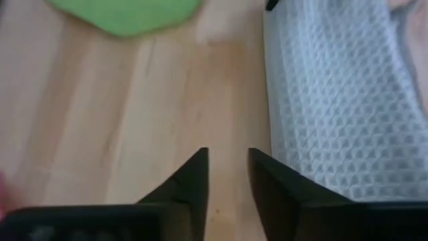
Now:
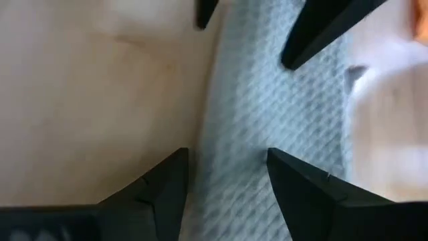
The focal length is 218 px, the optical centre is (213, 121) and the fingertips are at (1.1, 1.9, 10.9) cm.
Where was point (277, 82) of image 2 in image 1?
[316, 46]
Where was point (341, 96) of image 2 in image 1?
[384, 35]
